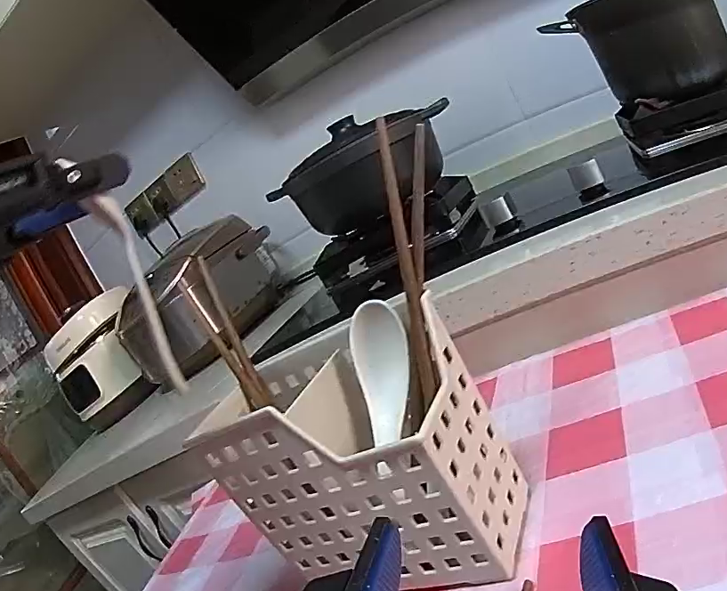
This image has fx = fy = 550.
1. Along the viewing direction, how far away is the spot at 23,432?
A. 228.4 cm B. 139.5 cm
B. 139.5 cm
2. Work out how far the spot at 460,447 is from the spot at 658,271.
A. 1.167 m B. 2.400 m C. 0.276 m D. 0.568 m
C. 0.276 m
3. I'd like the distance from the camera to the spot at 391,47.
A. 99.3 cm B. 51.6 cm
A. 99.3 cm
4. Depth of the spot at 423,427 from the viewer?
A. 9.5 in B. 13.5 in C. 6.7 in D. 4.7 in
A. 9.5 in
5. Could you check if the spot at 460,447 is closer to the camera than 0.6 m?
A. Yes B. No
A. Yes
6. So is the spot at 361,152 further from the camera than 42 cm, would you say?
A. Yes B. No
A. Yes
